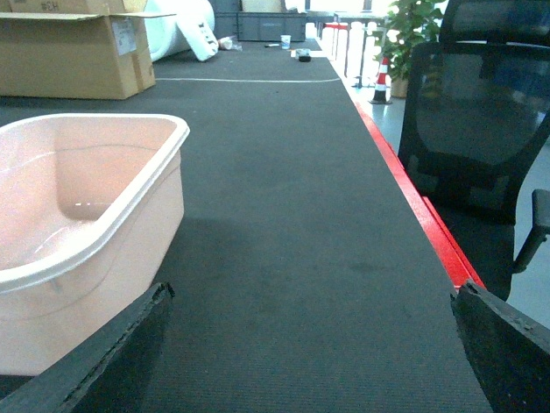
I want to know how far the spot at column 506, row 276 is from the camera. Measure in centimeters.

Depth: 96.2 cm.

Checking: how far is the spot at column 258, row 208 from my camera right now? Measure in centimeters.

Approximately 56.3 cm.

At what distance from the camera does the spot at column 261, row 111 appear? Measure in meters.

Roughly 1.048 m from the viewpoint.

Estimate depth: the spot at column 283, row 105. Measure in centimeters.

Close to 110.7 cm.

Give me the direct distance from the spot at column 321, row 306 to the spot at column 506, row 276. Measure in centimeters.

Close to 83.6 cm.

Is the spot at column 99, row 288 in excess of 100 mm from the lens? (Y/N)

Y

